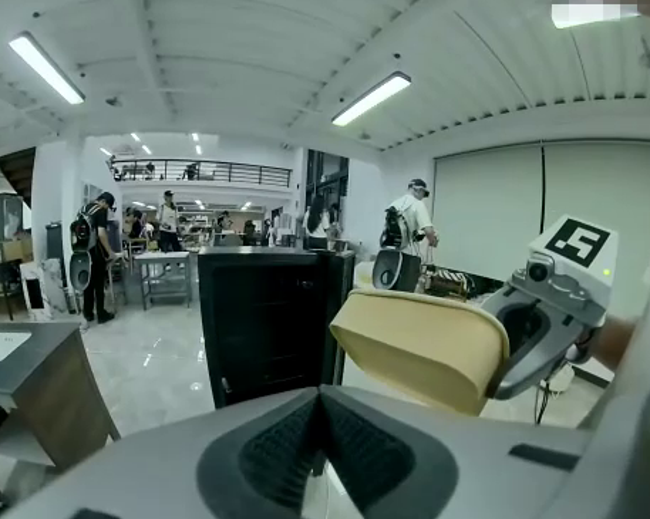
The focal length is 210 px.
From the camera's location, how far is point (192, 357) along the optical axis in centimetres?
164.3

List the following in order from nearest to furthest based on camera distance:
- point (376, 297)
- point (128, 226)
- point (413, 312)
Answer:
point (413, 312)
point (376, 297)
point (128, 226)

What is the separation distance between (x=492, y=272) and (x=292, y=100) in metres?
3.607

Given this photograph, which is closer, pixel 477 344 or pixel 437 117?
pixel 477 344

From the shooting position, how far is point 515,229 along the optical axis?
232.9 cm

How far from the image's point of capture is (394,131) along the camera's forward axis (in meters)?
3.312

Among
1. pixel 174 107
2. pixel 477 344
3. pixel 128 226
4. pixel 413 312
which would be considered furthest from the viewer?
pixel 128 226

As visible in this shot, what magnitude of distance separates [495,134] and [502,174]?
556mm

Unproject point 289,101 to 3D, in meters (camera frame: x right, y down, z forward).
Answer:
(-0.459, -2.151, 2.577)

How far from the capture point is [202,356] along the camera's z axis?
5.541 feet

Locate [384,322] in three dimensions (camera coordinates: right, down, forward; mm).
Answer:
(47, 49, 161)

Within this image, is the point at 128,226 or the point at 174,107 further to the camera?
the point at 128,226

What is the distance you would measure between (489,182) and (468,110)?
102.9 cm

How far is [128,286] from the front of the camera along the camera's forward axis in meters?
2.863

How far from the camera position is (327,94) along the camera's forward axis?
239.2 centimetres

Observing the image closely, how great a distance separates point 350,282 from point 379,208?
3848 mm

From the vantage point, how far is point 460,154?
9.608 feet

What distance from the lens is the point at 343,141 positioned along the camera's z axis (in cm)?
379.1

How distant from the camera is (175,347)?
175.1 cm

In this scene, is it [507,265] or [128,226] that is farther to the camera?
[128,226]

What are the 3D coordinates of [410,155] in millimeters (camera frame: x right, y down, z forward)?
(1528, -1883, 3589)

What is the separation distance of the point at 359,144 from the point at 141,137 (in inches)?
194.42

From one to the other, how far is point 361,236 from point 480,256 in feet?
7.830
